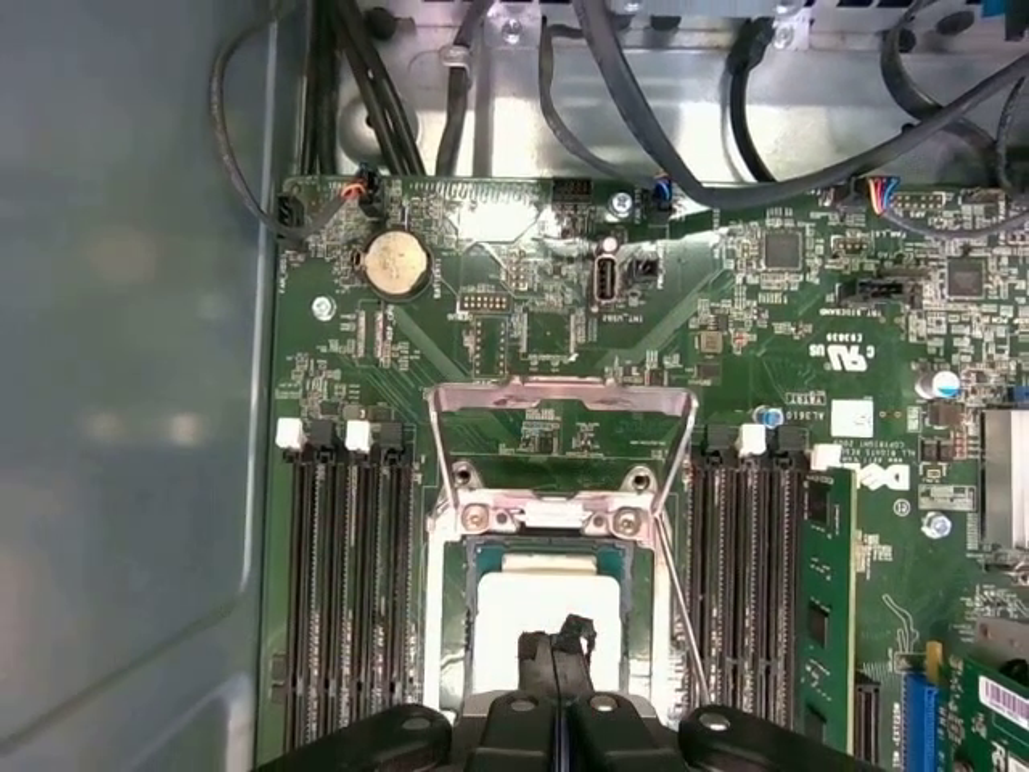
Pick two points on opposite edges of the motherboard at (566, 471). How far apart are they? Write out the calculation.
Physical size ≈ 22.7 cm
Edges: (269, 468), (1017, 478)
Size in the image = √((1017 - 269)² + (478 - 468)²) = 748 px
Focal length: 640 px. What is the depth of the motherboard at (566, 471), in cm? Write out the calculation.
Distance from the camera = focal length · physical size / size in the image = 640 · 22.7 / 748 = 19.4 cm
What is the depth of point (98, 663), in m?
0.129
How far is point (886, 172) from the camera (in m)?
0.211
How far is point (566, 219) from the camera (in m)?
0.205
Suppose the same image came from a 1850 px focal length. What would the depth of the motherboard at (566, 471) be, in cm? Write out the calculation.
Distance from the camera = focal length · physical size / size in the image = 1850 · 22.7 / 748 = 56.1 cm
